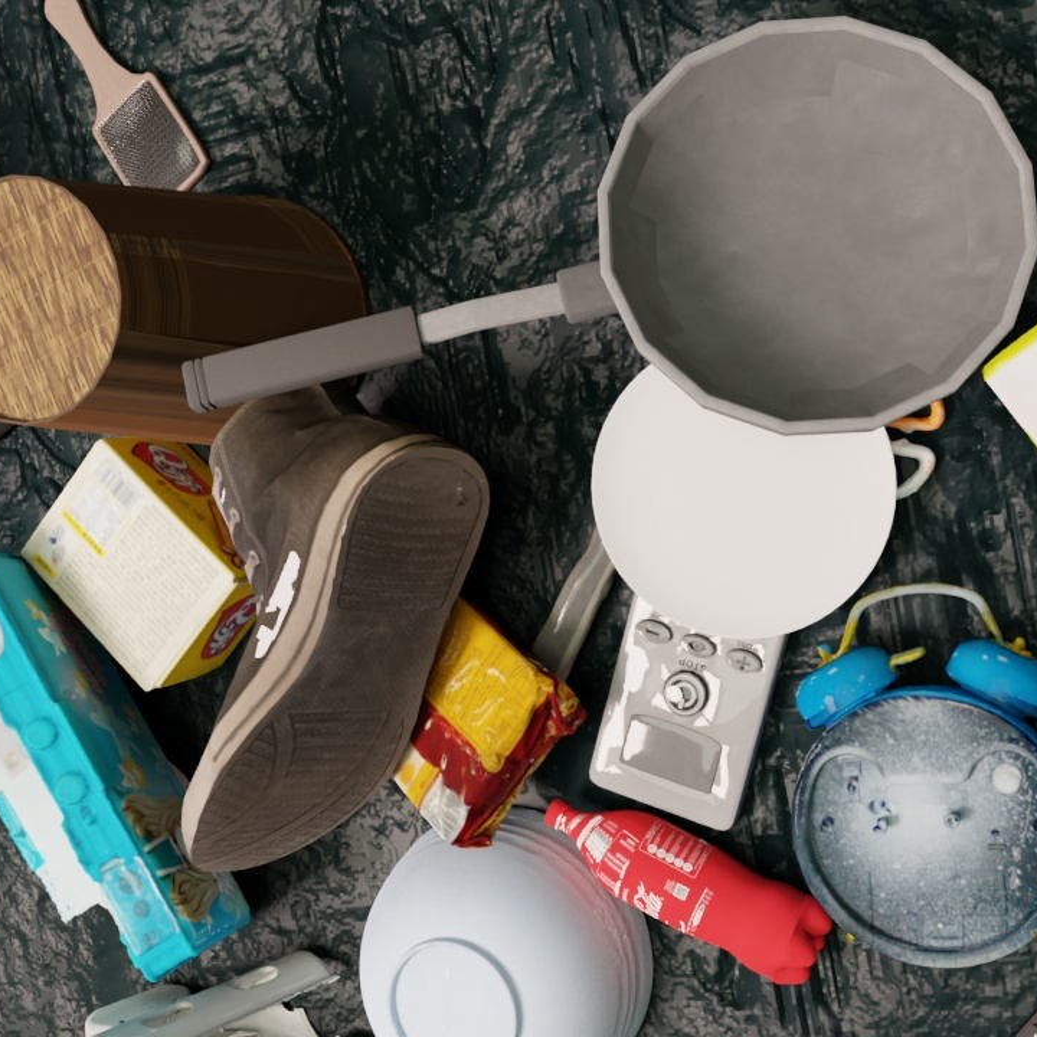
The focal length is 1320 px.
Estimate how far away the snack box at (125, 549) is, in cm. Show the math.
Endpoints: (77, 469), (236, 646)
True span ≈ 12.3 cm
Apparent span = √((236 - 77)² + (646 - 469)²) = 238 px
Depth = focal length · true span / apparent span = 1320 · 12.3 / 238 = 68.2 cm
